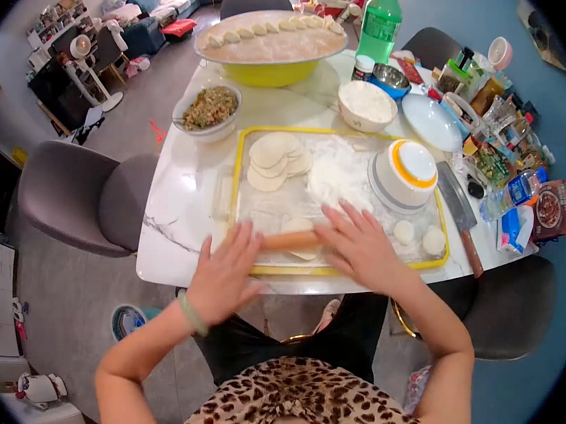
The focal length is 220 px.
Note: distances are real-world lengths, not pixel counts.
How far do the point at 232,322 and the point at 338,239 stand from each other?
42.8 cm

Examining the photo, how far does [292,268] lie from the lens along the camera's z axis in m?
0.34

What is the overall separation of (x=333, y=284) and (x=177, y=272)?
269 millimetres

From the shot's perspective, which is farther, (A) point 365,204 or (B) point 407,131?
(B) point 407,131

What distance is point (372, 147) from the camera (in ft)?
1.40

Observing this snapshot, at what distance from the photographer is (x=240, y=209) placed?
372 mm

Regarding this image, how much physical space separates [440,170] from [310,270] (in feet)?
1.34

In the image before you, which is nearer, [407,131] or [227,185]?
[227,185]

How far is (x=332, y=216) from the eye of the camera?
325mm

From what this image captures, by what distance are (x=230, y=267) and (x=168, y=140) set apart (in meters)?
0.36

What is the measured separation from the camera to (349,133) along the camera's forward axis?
17.25 inches

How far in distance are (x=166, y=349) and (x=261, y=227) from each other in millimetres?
256

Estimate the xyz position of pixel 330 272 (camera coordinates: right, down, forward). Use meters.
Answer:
(0.078, 0.100, 0.341)

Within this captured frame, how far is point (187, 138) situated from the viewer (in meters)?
0.45

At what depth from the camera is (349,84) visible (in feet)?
1.38

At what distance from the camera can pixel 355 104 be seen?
401 millimetres

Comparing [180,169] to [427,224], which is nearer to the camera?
[427,224]

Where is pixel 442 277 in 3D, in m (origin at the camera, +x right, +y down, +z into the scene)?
(0.335, 0.137, 0.350)

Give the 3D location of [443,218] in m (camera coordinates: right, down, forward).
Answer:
(0.344, 0.014, 0.373)

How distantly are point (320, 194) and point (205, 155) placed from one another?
25.7 cm

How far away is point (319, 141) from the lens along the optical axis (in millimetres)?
426
